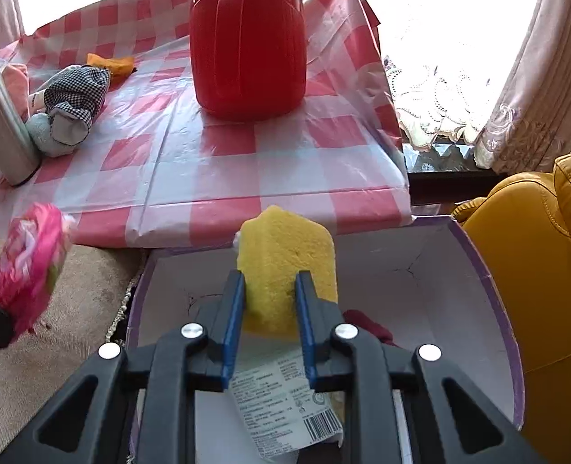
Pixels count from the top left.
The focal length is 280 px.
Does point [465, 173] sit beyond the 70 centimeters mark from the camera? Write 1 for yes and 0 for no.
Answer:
1
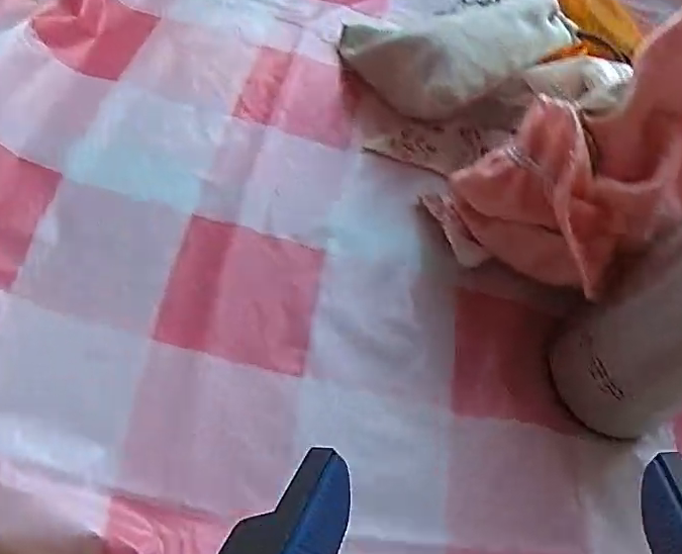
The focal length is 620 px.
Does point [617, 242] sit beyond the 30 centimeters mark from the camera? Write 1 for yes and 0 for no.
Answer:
0
